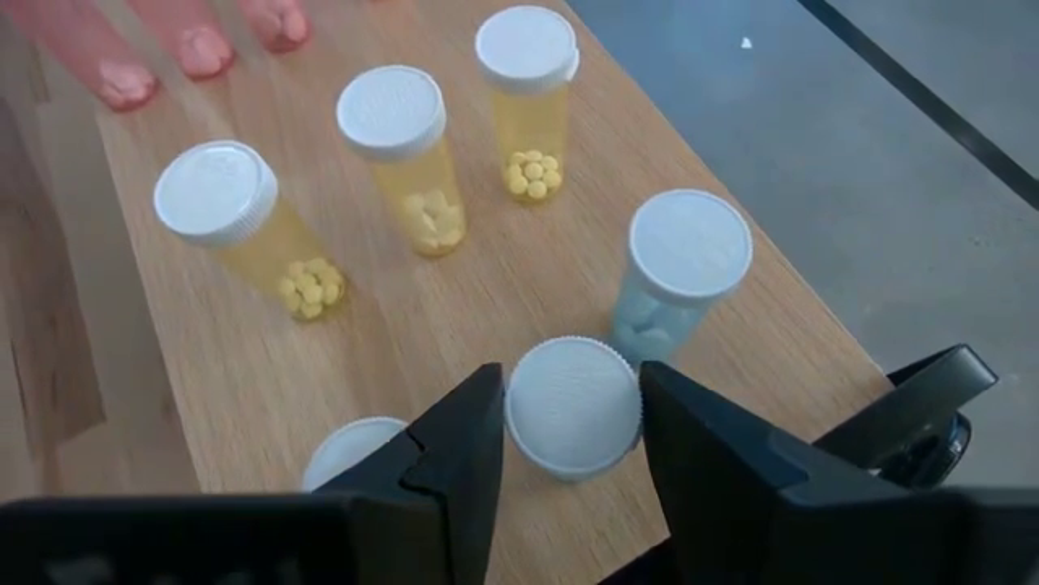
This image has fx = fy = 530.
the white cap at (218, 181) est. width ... 0.026 metres
